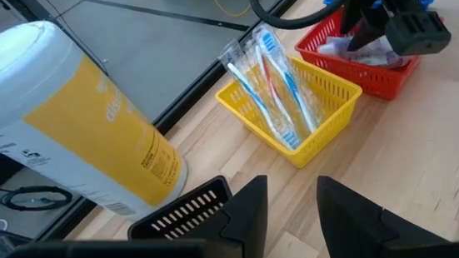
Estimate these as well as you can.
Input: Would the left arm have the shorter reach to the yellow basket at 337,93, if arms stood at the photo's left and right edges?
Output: no
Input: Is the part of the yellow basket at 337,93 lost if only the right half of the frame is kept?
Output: no
